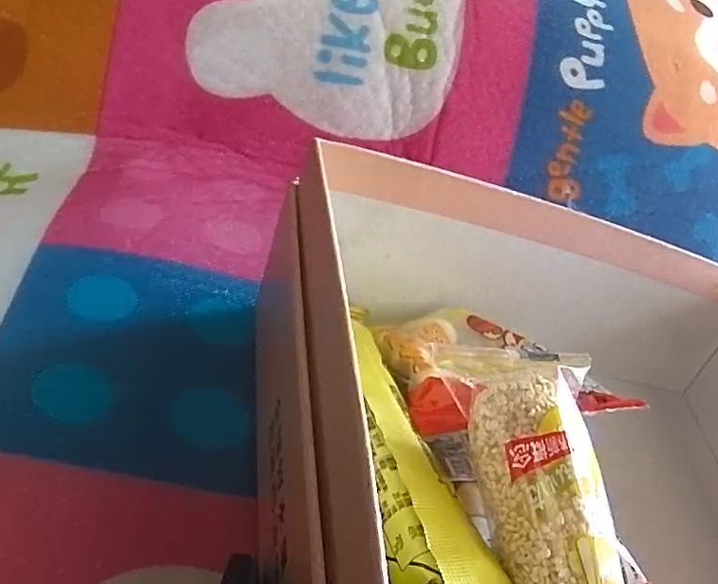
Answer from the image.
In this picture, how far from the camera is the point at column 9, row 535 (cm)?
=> Estimated at 14.7 cm.
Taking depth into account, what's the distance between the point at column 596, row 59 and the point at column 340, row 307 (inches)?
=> About 11.2 in apart.
